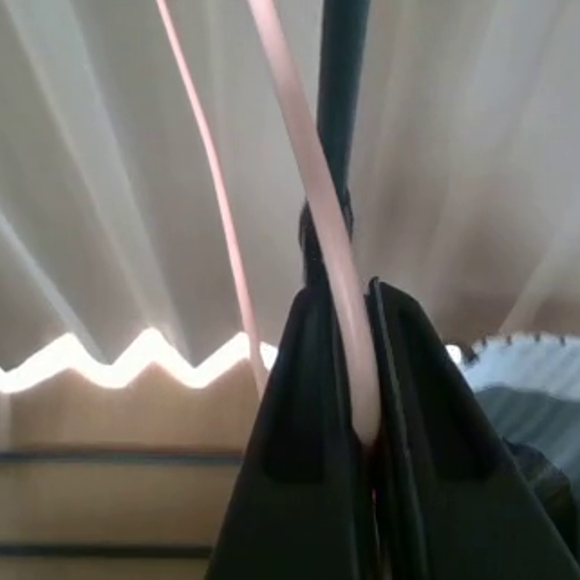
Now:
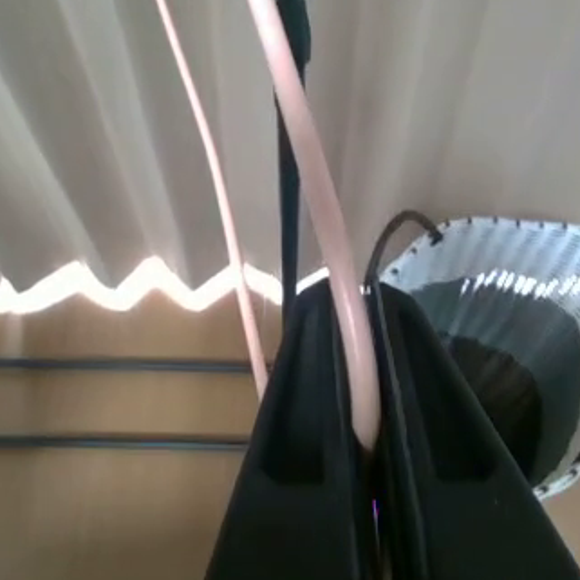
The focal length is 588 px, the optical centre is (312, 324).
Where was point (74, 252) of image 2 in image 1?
[63, 326]
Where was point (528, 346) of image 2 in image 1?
[564, 446]
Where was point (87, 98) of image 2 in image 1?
[84, 192]
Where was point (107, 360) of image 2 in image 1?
[103, 449]
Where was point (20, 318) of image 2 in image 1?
[9, 399]
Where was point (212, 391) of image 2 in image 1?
[217, 482]
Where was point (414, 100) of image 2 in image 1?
[444, 186]
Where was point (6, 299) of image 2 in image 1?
out of view
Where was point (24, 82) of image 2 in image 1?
[12, 178]
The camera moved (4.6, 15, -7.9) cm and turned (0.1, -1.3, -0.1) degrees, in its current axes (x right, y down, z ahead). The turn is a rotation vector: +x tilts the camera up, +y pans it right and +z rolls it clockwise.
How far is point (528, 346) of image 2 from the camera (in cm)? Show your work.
In image 1: (564, 446)
Lens distortion: small
Corrected for the turn = (564, 446) rotated by (-0.1, 1.3, 0.1) degrees = (580, 449)
Shift in y = 449 - 346 = 103 px
Pixels from centre = 449 - 324 = 125 px
Depth = (focal length · move down - pixels from centre · move ahead) / shift = (588 · 15 - 125 · (-7.9)) / 103 = (8820 - (-987.5)) / 103 = 9807.5 / 103 = 95.2 cm
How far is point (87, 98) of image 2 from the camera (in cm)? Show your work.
In image 1: (84, 192)
Lens distortion: small
Corrected for the turn = (84, 192) rotated by (-0.1, 1.3, 0.1) degrees = (100, 194)
Shift in y = 194 - 98 = 96 px
Pixels from centre = 194 - 324 = -130 px
Depth = (focal length · move down - pixels from centre · move ahead) / shift = (588 · 15 - (-130) · (-7.9)) / 96 = (8820 - 1027) / 96 = 7793 / 96 = 81.2 cm
